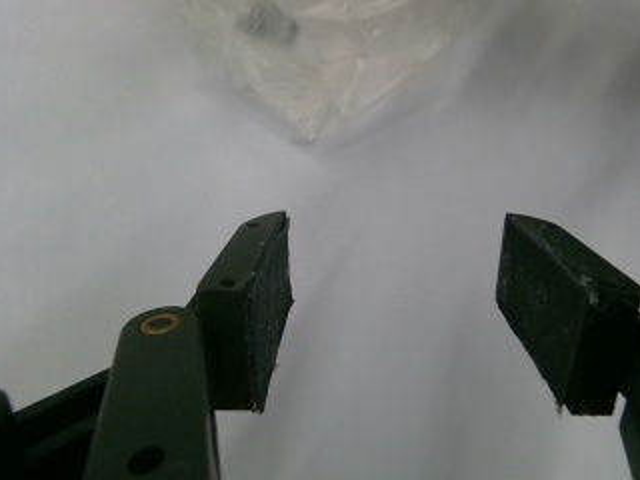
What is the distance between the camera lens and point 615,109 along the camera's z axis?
24.4cm

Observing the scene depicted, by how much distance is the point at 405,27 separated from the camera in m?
0.227

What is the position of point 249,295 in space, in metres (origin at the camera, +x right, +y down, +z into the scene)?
(-0.012, 0.009, 0.076)

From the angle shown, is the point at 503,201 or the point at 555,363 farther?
the point at 503,201

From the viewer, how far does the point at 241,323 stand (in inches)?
2.96

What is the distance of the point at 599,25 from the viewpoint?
274mm

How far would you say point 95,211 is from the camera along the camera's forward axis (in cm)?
15.9

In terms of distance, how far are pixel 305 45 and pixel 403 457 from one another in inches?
7.19

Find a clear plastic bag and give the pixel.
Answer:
(329, 69)

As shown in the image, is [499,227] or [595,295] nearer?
[595,295]

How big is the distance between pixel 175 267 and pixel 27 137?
0.240 ft

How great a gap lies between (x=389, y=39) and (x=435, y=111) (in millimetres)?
46

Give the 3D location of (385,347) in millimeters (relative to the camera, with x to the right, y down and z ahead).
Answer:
(24, 40, 161)

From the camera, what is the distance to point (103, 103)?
0.176 m

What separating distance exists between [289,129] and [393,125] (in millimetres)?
50

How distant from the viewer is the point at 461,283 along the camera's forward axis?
0.178m

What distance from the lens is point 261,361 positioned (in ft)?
0.266

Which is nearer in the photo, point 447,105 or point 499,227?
point 499,227
